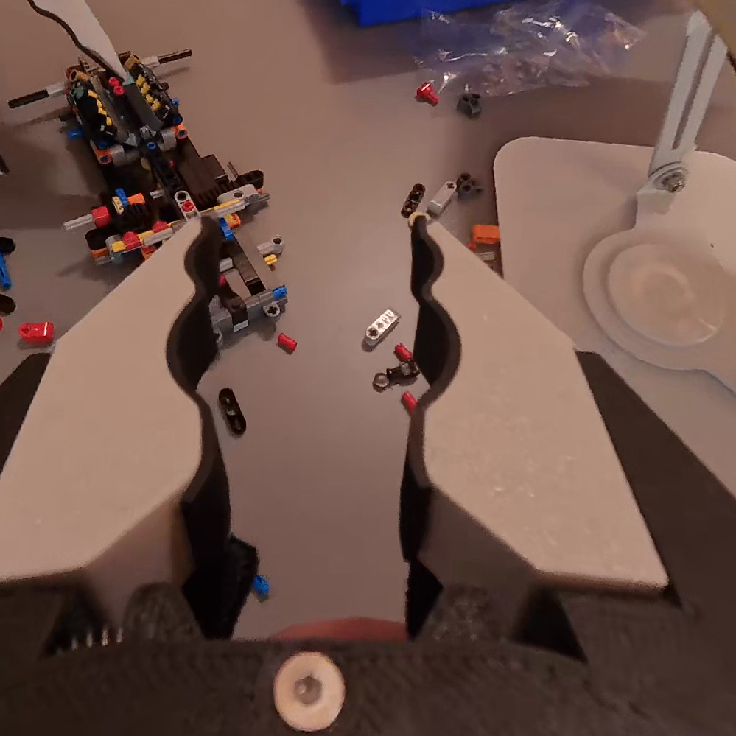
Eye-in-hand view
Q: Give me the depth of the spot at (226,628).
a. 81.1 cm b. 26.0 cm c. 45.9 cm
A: b
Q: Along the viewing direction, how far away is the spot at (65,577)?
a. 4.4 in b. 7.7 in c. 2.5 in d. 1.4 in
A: c
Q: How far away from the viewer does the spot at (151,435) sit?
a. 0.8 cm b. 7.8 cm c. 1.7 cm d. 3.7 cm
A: b
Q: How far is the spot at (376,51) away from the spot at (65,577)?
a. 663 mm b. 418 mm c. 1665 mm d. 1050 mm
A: b
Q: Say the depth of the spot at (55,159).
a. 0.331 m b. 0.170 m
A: a
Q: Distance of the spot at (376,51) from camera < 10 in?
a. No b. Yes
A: a
